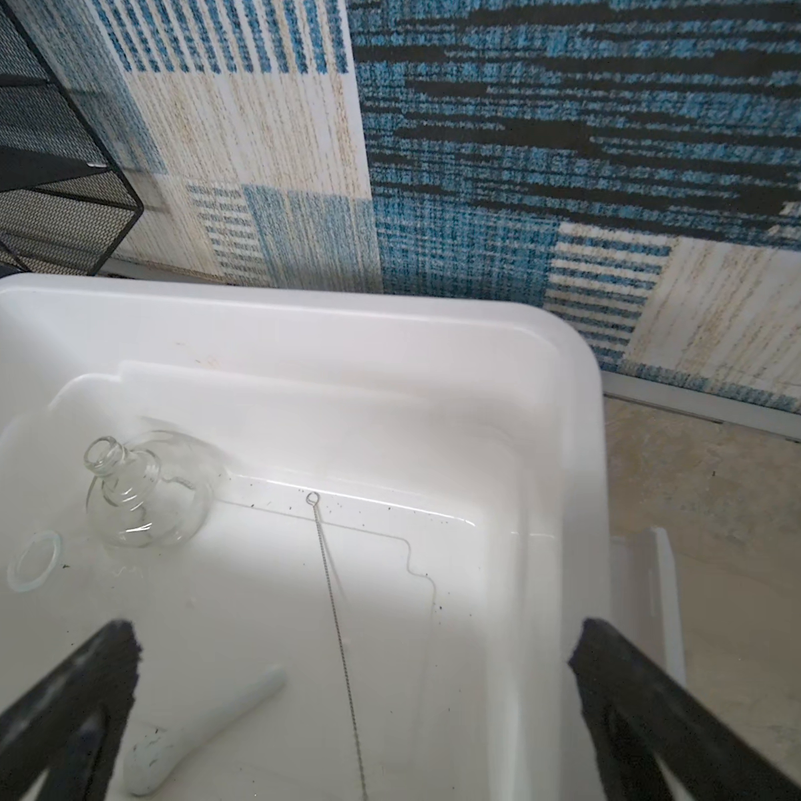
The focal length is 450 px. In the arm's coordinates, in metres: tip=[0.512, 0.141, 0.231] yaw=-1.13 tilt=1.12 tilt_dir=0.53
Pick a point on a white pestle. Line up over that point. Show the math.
White pestle: at (201, 728)
Where the gripper would land: (414, 718)
Error right in the image ≈ -0.127 m
Error up in the image ≈ -0.003 m
Image right, in the arm's axes = (cos(yaw), sin(yaw)) = (cos(-1.13), sin(-1.13)) = (0.427, -0.904)
Image up, in the arm's axes = (-sin(yaw), cos(yaw)) = (0.904, 0.427)
Move = error right · image right + error up · image up = -0.127 · (0.427, -0.904) + (-0.003) · (0.904, 0.427) = (-0.057, 0.114) m
Goal = tip + move = (0.512, 0.141) + (-0.057, 0.114) = (0.455, 0.255) m
Length of the move = √((-0.057)² + 0.114²) = 0.127 m
Lined up to begin with (within 0.02 m)? 0.127 ≥ 0.02, so no
